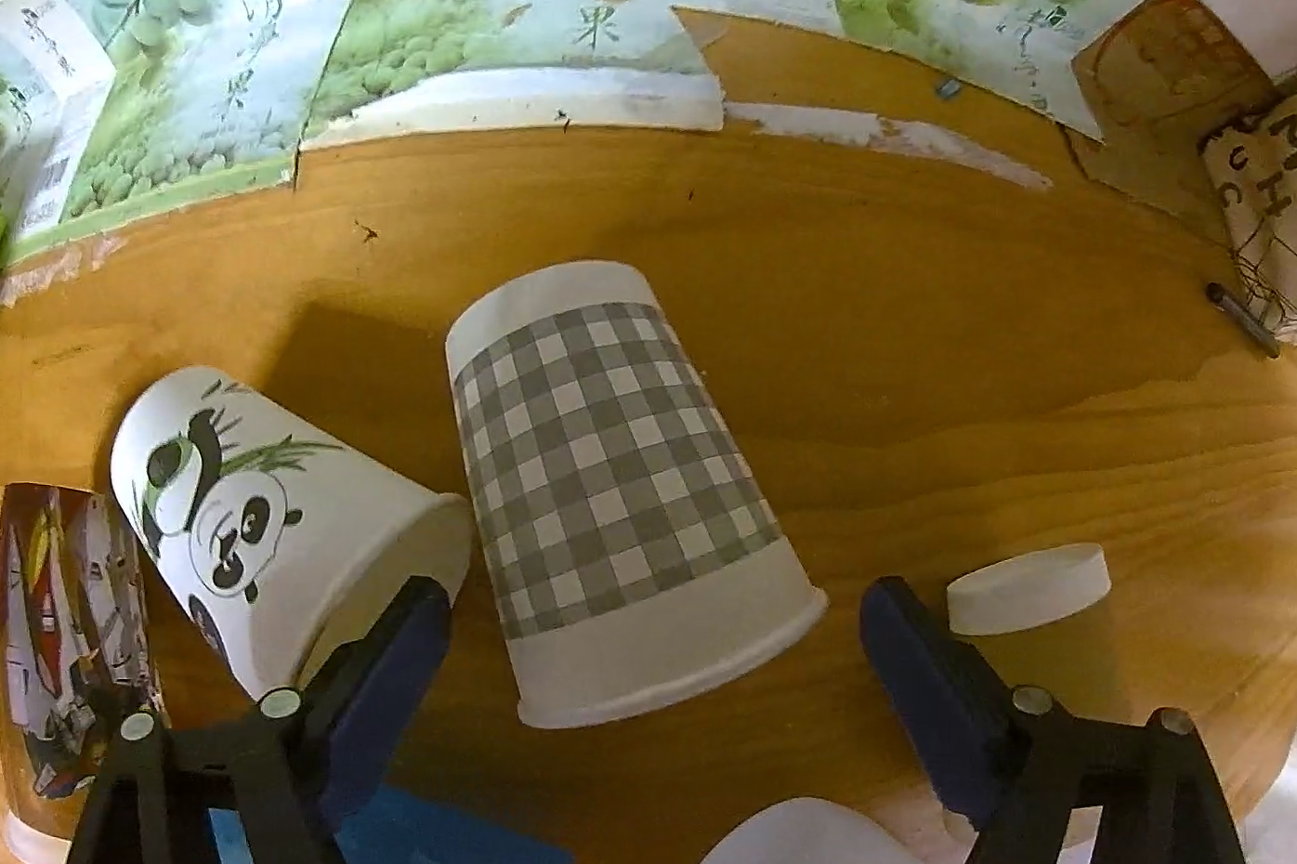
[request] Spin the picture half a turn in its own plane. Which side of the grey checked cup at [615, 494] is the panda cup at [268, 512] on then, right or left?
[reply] right
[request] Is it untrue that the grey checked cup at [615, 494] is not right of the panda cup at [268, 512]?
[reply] yes
